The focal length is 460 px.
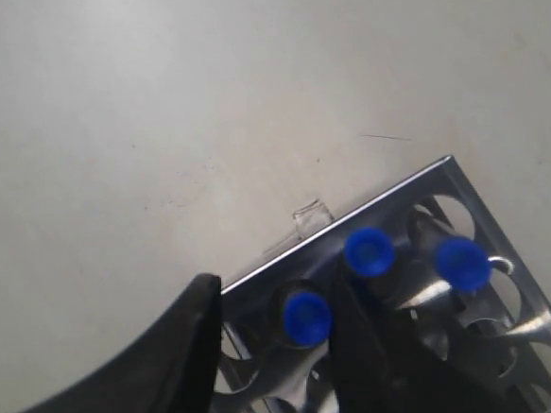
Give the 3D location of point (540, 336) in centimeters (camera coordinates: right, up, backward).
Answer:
(8.0, -3.9, -14.4)

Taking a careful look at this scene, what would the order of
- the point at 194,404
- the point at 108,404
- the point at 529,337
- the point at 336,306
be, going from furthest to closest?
the point at 529,337, the point at 336,306, the point at 194,404, the point at 108,404

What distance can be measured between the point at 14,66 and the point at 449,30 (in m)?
0.235

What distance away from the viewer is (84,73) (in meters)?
0.252

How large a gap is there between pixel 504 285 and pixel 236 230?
0.129 m

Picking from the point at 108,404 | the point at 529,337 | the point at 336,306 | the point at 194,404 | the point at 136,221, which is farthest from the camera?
the point at 136,221

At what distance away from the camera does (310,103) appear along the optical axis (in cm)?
24.3

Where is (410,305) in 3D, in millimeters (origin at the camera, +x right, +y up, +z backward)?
(42, -30, -146)

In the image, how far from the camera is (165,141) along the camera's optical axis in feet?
0.805

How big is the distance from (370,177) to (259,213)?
0.060m

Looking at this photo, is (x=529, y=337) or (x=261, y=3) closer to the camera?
(x=529, y=337)

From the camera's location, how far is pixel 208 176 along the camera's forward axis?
0.242 m

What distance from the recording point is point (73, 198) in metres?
0.246

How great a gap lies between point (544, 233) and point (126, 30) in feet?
0.791

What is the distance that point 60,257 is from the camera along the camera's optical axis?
9.59 inches

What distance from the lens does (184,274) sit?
239 millimetres

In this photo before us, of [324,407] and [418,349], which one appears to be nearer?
[418,349]

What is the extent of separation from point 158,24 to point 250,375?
0.193 m

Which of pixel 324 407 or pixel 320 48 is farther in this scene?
pixel 320 48

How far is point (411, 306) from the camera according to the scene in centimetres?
14.6

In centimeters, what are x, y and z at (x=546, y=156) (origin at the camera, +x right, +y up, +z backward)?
(13.6, 2.5, -23.3)

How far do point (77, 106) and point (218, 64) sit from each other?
0.079 meters

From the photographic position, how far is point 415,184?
0.148 metres
